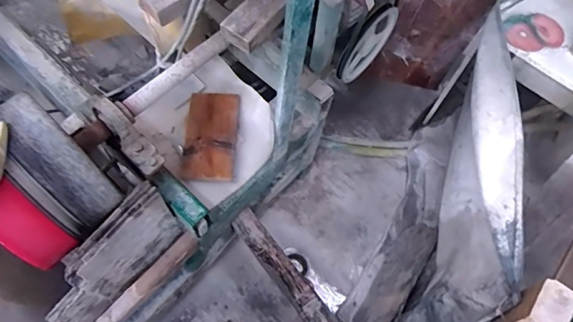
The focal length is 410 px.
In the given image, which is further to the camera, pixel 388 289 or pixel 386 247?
pixel 386 247

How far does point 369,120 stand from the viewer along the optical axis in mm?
1511

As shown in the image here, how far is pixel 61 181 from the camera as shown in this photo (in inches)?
24.99

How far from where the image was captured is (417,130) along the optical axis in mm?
1481

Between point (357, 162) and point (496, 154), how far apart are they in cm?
65.5

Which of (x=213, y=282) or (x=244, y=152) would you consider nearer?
(x=244, y=152)

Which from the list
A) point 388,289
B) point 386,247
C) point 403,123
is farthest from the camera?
point 403,123

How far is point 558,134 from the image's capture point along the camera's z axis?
141.5 cm

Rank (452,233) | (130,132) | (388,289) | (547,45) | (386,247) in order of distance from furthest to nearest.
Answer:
(386,247)
(388,289)
(452,233)
(547,45)
(130,132)

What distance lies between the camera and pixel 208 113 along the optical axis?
99.0 centimetres

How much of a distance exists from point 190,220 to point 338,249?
61.2 centimetres

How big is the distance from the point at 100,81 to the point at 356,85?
91.4 centimetres

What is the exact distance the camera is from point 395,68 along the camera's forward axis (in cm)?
150.6

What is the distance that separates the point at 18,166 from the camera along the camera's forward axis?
0.606m

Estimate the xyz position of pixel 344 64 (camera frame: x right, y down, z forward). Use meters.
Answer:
(0.133, -0.220, 0.946)

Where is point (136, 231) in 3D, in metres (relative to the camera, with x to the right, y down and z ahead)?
(-0.290, 0.137, 0.800)

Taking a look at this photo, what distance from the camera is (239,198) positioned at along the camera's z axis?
971 mm

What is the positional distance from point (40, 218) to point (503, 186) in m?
0.794

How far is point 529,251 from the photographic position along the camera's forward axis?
0.942 metres

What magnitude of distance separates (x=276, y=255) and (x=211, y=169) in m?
0.262

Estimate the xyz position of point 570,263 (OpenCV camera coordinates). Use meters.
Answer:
(0.607, 0.218, 0.886)

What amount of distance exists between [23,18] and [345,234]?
130.3cm
